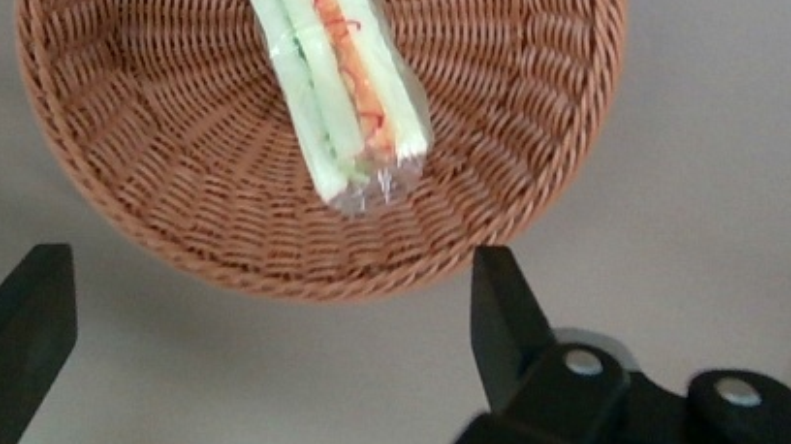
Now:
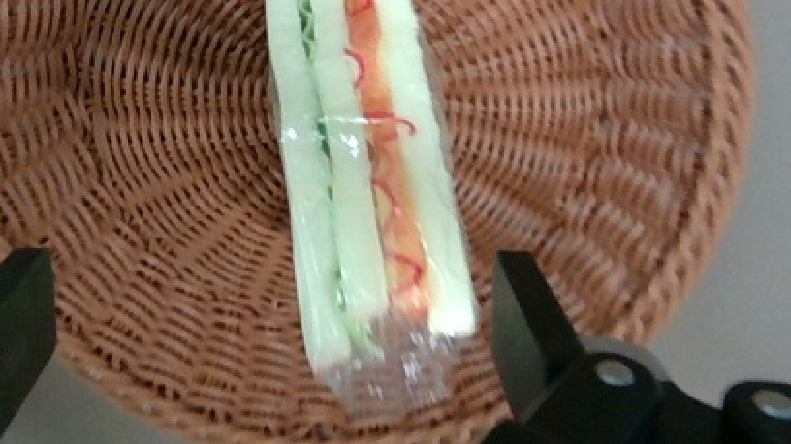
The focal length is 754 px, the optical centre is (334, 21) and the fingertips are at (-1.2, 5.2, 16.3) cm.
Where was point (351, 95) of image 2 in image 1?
[312, 13]
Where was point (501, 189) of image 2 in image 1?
[461, 58]
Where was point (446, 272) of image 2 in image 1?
[399, 115]
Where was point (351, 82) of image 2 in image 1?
[310, 4]
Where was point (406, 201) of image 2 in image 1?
[362, 75]
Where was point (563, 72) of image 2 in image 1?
out of view
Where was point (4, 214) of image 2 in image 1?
[97, 166]
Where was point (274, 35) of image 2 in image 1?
out of view
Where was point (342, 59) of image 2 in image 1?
out of view
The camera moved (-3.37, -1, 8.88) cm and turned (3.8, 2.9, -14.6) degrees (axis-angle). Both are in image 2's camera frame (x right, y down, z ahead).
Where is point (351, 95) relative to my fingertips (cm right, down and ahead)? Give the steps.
Same point in image 1: (312, 13)
Lens distortion: small
Corrected for the turn = (312, 13) rotated by (-3.8, -2.9, 14.6) degrees = (270, 52)
Shift in x = 270 - 351 = -81 px
Pixels from centre = 270 - 334 = -64 px
Depth = (focal length * move right - pixels from centre * move ahead) / shift = (754 * (-3.37) - (-64) * 8.88) / (-81) = (-2540.98 - (-568.32)) / (-81) = -1972.66 / (-81) = 24.4 cm
Right of the camera = (x - centre x) * depth / focal length = (351 - 334) * 24.4 / 754 = 0.6 cm
Down from the camera = (y - centre y) * depth / focal length = (95 - 21) * 24.4 / 754 = 2.4 cm
Offset = (right, down, depth) - fingertips = (0.6, 2.4, 24.4) - (-1.2, 5.2, 16.3) = (1.8, -2.8, 8.1) cm
Between the fingers? no
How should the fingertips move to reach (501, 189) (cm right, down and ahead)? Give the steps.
Same point in image 1: (461, 58)
Lens distortion: small
Corrected for the turn = (461, 58) rotated by (-3.8, -2.9, 14.6) degrees = (403, 133)
Shift in x = 403 - 501 = -98 px
Pixels from centre = 403 - 334 = 69 px
Depth = (focal length * move right - pixels from centre * move ahead) / shift = (754 * (-3.37) - 69 * 8.88) / (-98) = (-2540.98 - 612.72) / (-98) = -3153.7 / (-98) = 32.2 cm
Right of the camera = (x - centre x) * depth / focal length = (501 - 334) * 32.2 / 754 = 7.1 cm
Down from the camera = (y - centre y) * depth / focal length = (189 - 21) * 32.2 / 754 = 7.2 cm
Offset = (right, down, depth) - fingertips = (7.1, 7.2, 32.2) - (-1.2, 5.2, 16.3) = (8.3, 2.0, 15.9) cm
Between the fingers? no
